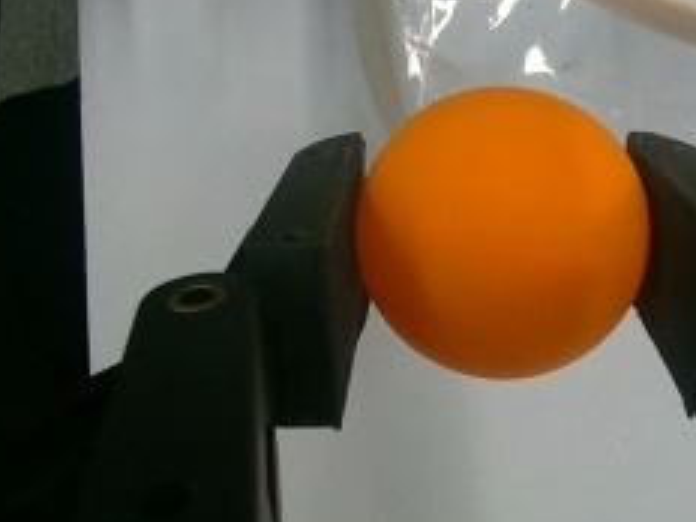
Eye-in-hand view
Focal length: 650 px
> Would a 0.025 m slot accommodate the orange ball widthwise? (Y/N)
N.
